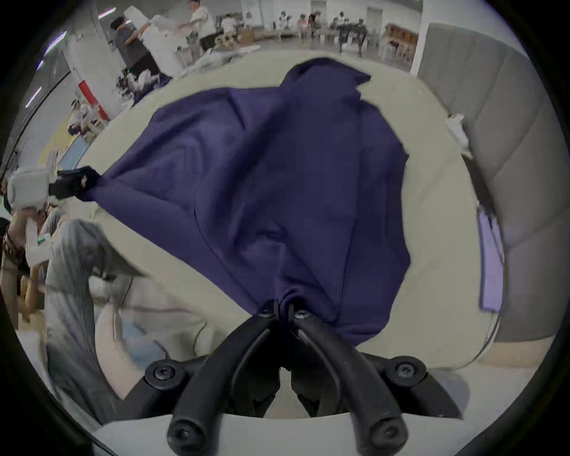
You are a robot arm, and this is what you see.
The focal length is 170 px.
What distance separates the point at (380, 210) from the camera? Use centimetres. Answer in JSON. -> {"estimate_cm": 16.7}
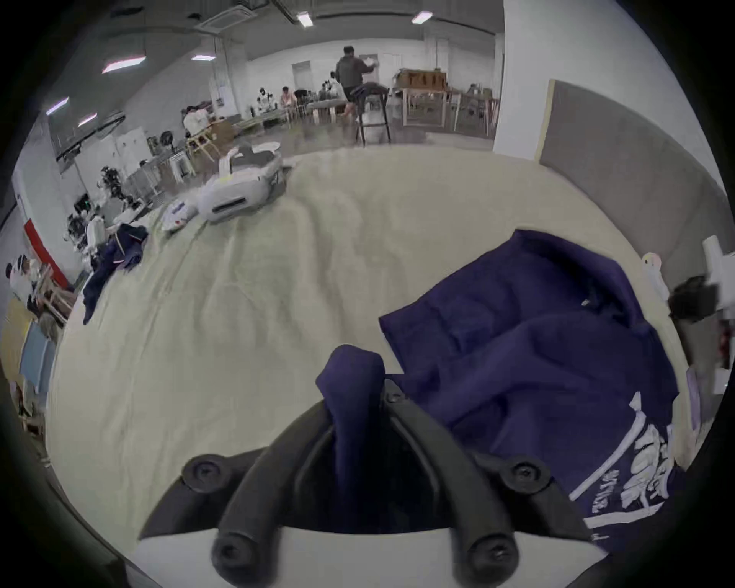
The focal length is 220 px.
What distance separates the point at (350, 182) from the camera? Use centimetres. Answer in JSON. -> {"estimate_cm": 40.9}
